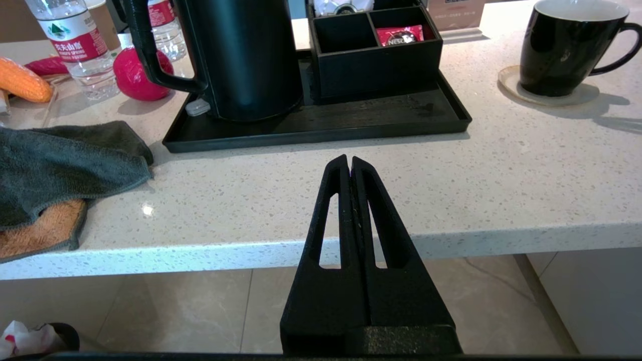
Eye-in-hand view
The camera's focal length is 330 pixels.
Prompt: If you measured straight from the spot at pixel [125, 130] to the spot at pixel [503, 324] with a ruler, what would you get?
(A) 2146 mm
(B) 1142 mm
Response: B

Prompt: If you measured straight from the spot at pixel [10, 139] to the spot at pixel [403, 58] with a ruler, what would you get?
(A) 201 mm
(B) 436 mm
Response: B

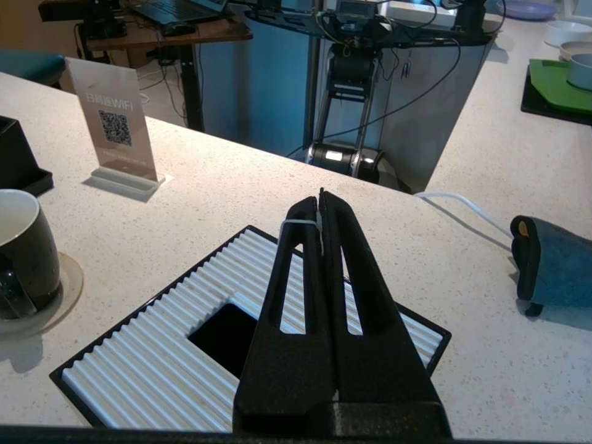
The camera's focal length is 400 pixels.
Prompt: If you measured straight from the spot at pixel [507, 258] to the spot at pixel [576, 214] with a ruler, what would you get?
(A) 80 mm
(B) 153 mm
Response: B

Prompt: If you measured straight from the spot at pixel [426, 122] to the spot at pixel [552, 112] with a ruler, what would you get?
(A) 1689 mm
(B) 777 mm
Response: B

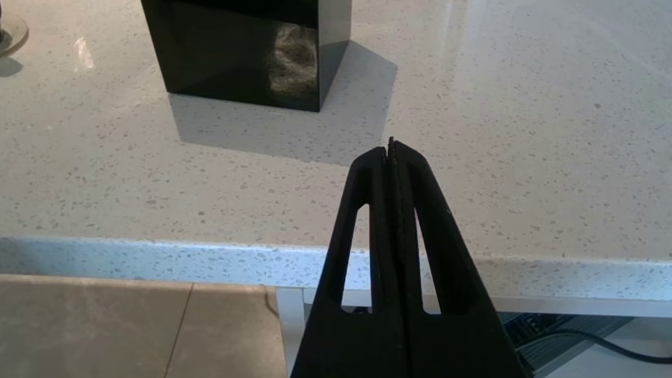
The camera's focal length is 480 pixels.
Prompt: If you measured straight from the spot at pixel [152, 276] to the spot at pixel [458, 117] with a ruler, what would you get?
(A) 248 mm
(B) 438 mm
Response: A

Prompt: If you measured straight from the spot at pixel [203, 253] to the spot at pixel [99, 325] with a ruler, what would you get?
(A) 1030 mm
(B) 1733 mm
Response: A

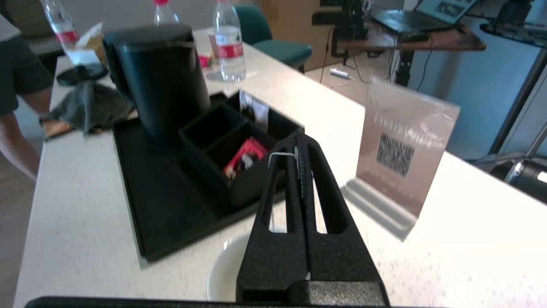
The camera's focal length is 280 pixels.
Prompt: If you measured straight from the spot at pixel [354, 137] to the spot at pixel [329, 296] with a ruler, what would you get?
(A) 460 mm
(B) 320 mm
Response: A

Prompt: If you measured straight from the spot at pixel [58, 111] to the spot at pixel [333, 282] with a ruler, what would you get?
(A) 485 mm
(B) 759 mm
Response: B

